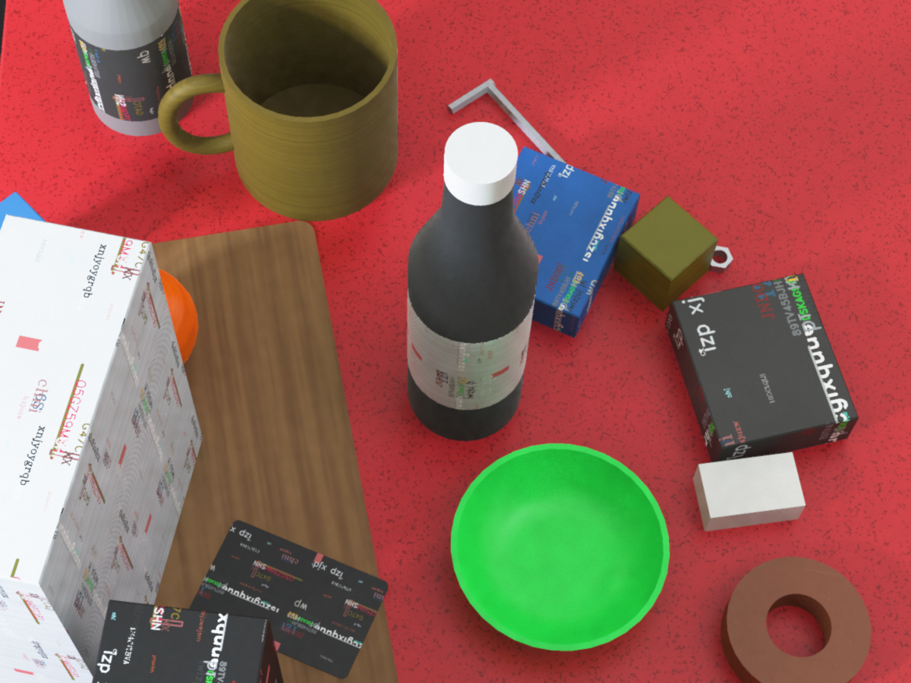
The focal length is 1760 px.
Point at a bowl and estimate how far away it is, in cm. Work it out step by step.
Pixel: (559, 546)
Opposite edges: (451, 547), (668, 547)
Apparent size = 668 - 451 = 217 px
Actual size ≈ 10.7 cm
Distance from the camera = focal length · actual size / apparent size = 1760 · 10.7 / 217 = 86.8 cm
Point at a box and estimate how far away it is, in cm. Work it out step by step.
Pixel: (760, 369)
Opposite edges: (733, 288), (788, 451)
Apparent size = √((788 - 733)² + (451 - 288)²) = 172 px
Actual size ≈ 9.0 cm
Distance from the camera = focal length · actual size / apparent size = 1760 · 9.0 / 172 = 92.1 cm
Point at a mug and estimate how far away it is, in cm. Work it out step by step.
Pixel: (306, 81)
Opposite edges: (158, 110), (397, 110)
Apparent size = 397 - 158 = 239 px
Actual size ≈ 12.5 cm
Distance from the camera = focal length · actual size / apparent size = 1760 · 12.5 / 239 = 92.1 cm
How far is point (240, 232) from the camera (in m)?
0.964
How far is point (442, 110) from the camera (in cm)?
100.5
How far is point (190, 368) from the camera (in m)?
0.927
